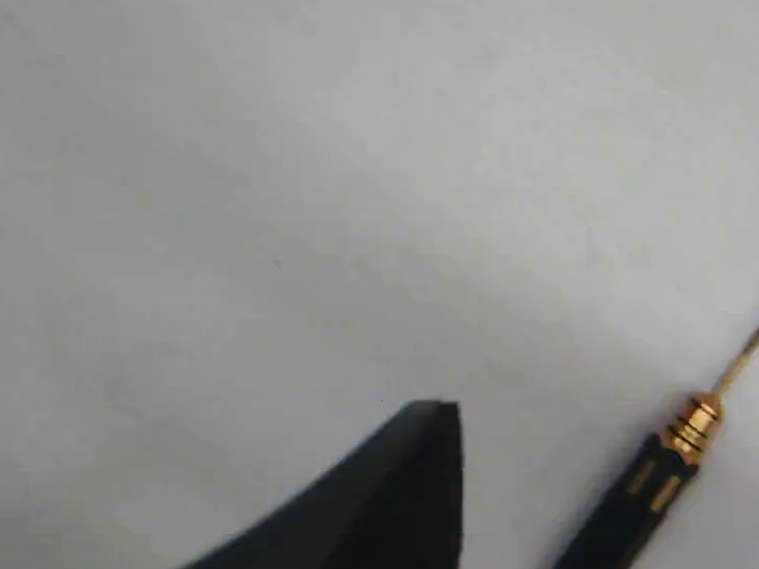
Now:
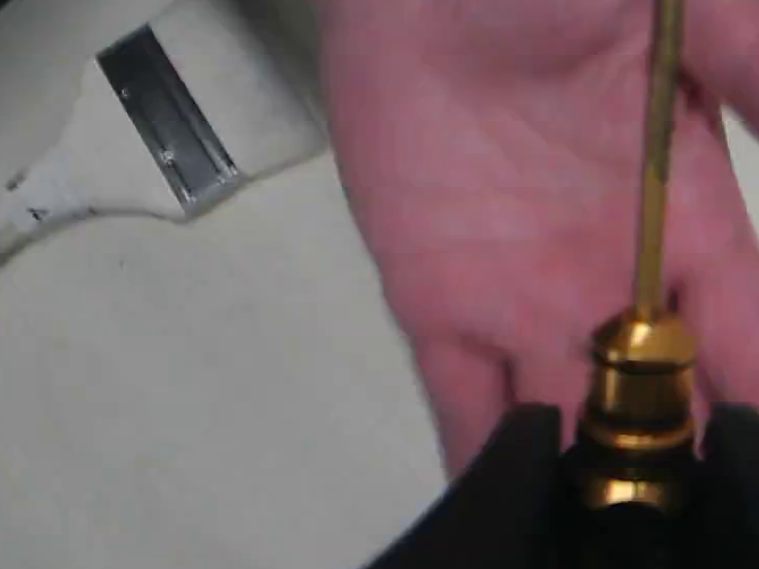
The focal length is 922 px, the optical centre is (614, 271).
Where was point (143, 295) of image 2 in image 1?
out of view
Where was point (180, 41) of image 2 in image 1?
out of view
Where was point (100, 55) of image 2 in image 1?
out of view
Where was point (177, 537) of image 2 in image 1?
out of view
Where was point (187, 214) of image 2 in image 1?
out of view
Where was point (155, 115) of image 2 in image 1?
out of view
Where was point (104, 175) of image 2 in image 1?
out of view
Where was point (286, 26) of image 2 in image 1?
out of view
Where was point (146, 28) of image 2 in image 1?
out of view
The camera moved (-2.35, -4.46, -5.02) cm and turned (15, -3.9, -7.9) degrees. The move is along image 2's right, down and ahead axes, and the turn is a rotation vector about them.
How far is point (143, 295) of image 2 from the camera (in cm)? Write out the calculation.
Match in image 1: out of view, so can't triangulate
Depth ≈ 39.6 cm
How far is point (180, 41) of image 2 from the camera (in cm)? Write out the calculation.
Match in image 1: out of view, so can't triangulate
Depth ≈ 43.3 cm
